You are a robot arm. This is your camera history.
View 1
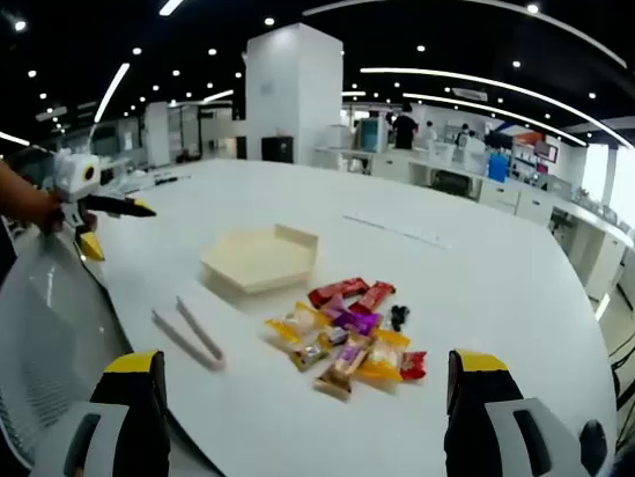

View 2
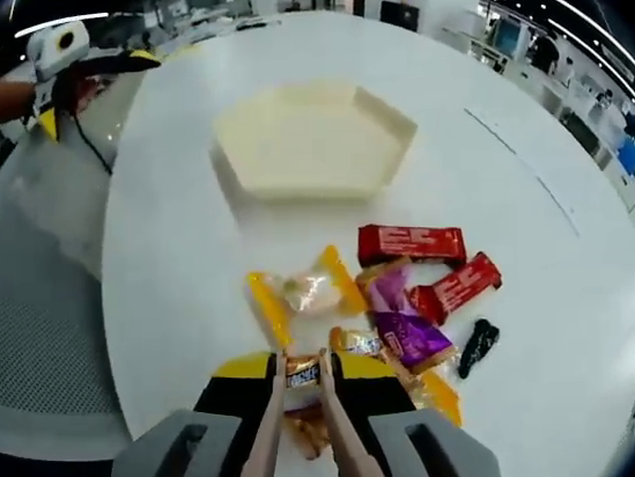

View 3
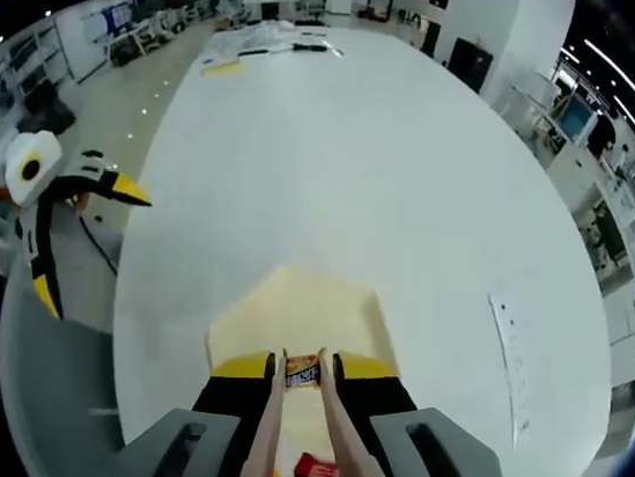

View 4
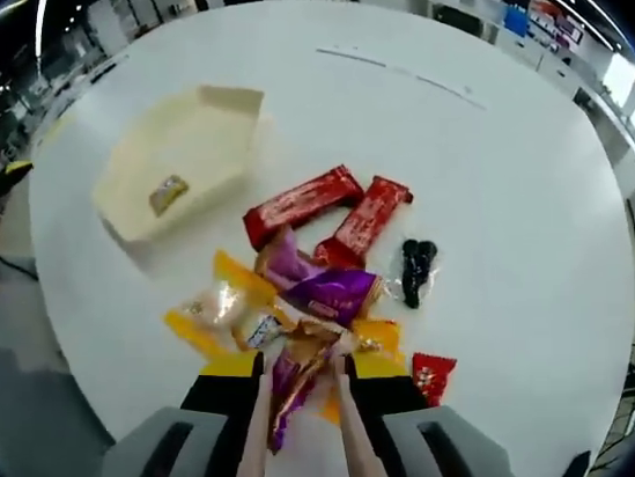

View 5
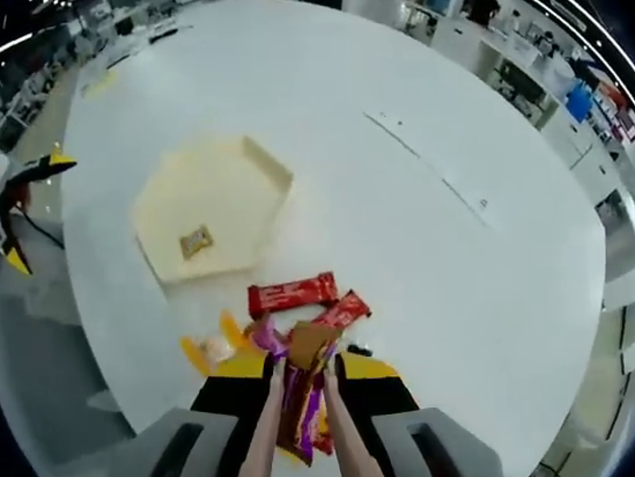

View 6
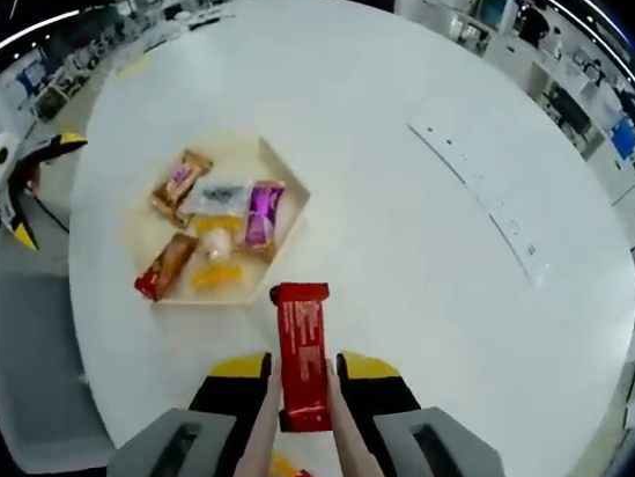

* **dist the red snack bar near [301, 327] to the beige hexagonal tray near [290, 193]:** 0.5 ft.
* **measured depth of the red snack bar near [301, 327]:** 0.5 ft.
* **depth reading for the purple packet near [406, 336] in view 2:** 0.5 ft.
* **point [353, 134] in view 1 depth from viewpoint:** 9.1 ft.
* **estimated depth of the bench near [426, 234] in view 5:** 1.0 ft.
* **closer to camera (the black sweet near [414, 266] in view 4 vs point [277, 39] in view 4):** The black sweet near [414, 266] in view 4.
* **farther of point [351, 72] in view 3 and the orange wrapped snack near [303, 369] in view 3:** Point [351, 72] in view 3.
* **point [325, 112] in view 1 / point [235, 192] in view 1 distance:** 9.4 ft.
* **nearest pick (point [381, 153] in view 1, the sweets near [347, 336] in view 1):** The sweets near [347, 336] in view 1.
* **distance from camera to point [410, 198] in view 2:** 0.7 ft.
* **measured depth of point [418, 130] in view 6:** 1.1 ft.
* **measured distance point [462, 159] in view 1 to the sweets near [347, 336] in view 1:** 8.3 ft.
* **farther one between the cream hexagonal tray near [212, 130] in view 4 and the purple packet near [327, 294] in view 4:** The cream hexagonal tray.
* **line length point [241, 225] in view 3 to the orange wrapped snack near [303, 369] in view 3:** 0.9 ft.
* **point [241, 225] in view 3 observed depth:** 1.1 ft.
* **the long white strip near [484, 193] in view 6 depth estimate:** 0.9 ft.
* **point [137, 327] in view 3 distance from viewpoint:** 0.8 ft.
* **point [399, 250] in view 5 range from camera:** 1.0 ft.
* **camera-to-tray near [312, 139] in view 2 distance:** 0.9 ft.
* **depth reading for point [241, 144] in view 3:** 1.4 ft.
